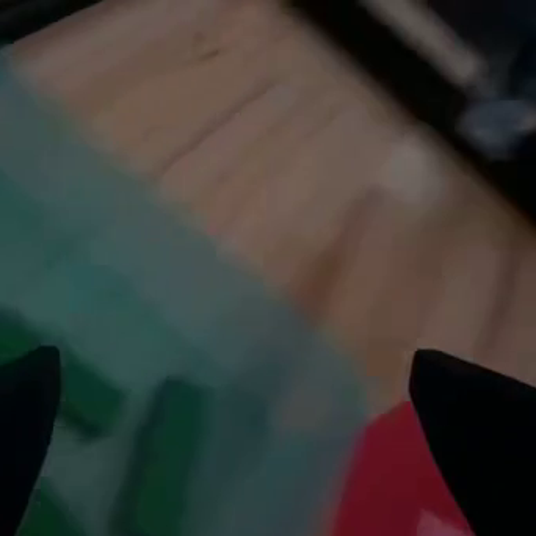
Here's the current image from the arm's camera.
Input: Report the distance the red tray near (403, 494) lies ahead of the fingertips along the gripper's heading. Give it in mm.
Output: about 140 mm
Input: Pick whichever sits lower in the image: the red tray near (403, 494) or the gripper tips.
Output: the red tray near (403, 494)
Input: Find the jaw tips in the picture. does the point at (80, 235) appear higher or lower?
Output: higher
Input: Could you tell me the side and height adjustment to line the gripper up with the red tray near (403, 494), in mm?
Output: right: 111 mm / down: 159 mm
